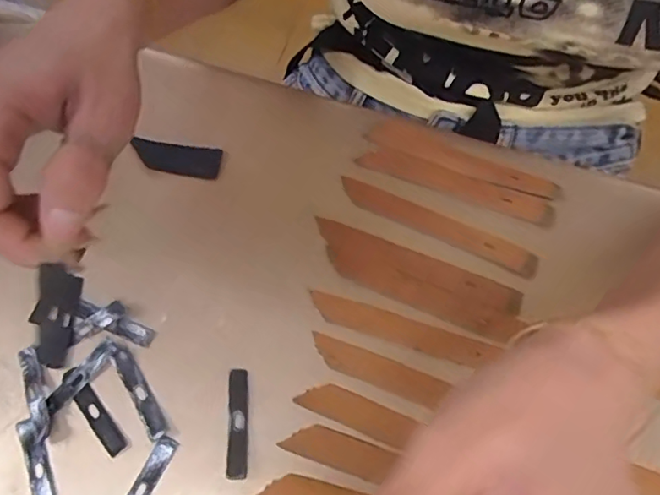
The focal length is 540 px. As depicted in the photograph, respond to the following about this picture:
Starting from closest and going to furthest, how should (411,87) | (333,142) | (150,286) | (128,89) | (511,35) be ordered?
(128,89) < (511,35) < (150,286) < (333,142) < (411,87)

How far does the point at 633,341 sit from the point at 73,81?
0.224m

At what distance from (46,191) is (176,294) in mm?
130

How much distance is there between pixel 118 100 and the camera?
0.215m

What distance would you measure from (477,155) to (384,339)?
14.5 cm

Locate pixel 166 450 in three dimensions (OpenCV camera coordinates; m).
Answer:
(-0.084, 0.104, 0.280)

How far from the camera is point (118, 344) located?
30.1 centimetres

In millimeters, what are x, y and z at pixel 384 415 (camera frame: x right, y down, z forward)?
(29, 87, 289)

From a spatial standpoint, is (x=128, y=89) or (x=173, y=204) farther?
(x=173, y=204)

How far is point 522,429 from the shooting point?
6.18 inches

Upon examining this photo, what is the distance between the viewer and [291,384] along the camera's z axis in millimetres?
298

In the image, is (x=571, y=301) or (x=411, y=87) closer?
(x=571, y=301)

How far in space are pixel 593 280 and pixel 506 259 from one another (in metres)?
0.053

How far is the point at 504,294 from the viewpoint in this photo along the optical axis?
0.320 m

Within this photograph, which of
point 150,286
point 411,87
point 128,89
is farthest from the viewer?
point 411,87

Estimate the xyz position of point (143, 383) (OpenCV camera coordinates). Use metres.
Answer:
(-0.101, 0.074, 0.295)

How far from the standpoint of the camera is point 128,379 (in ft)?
0.968

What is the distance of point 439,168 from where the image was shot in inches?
14.04

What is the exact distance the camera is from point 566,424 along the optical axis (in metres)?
0.161

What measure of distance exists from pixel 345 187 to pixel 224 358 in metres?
0.130

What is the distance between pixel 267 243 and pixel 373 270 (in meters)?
0.067

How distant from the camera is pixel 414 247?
33.6 centimetres

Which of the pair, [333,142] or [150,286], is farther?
[333,142]
